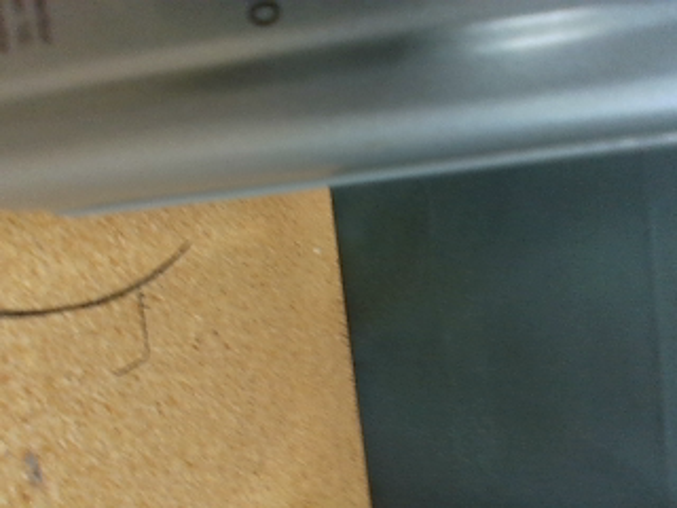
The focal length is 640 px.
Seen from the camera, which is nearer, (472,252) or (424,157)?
(424,157)

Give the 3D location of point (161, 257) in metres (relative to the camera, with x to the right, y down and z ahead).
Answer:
(-0.069, 0.002, 0.241)

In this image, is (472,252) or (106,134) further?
(472,252)

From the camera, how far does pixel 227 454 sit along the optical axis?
0.905 feet

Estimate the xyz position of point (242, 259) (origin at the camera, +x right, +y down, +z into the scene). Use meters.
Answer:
(-0.050, 0.004, 0.302)

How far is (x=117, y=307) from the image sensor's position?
0.216 meters

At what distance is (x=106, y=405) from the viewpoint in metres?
0.207

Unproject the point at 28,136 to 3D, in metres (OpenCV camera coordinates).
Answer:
(-0.031, -0.011, 0.062)

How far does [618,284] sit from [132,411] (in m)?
0.289

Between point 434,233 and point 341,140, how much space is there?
0.366m

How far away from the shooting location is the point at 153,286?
235mm

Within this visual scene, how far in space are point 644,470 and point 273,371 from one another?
0.242 m

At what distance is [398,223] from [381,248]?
21 mm

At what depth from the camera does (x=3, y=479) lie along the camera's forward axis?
0.168 metres

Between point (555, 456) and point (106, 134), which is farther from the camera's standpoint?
point (555, 456)

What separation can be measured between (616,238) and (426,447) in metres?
0.186

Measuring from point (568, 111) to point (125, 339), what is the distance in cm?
19.4

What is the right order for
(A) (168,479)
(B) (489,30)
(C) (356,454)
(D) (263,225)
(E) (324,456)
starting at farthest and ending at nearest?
(C) (356,454) > (E) (324,456) > (D) (263,225) > (A) (168,479) > (B) (489,30)

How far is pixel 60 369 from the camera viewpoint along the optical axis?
0.190 metres

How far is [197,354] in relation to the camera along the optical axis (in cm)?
26.0

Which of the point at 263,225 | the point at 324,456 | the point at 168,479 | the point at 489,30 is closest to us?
the point at 489,30

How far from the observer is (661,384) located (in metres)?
0.387

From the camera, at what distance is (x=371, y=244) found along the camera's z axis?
17.05 inches
